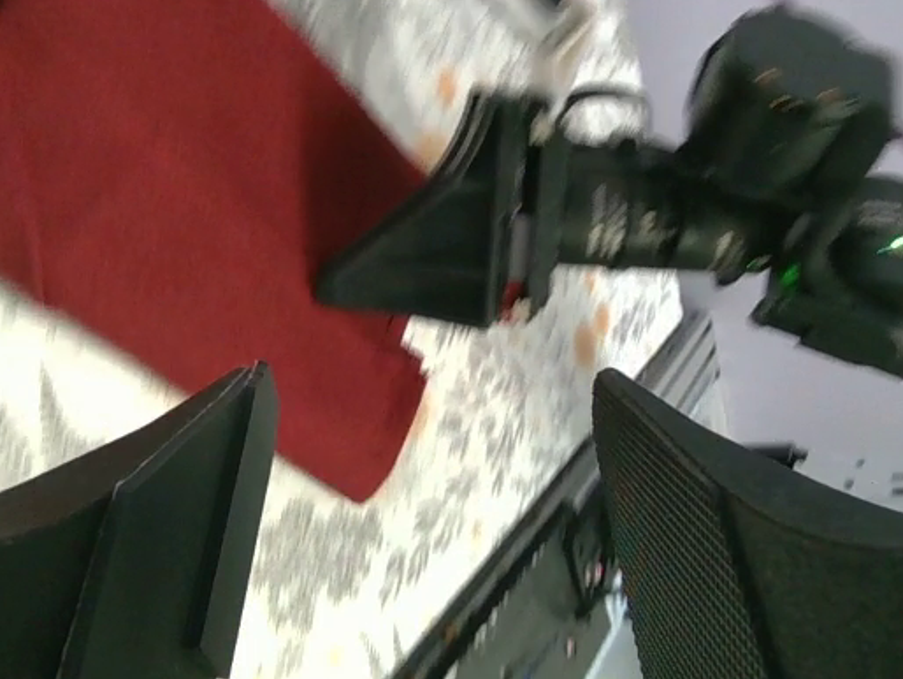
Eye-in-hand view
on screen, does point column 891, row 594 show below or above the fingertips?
Below.

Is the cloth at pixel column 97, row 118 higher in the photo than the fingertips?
Yes.

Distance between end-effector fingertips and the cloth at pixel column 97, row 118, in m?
About 0.182 meters.

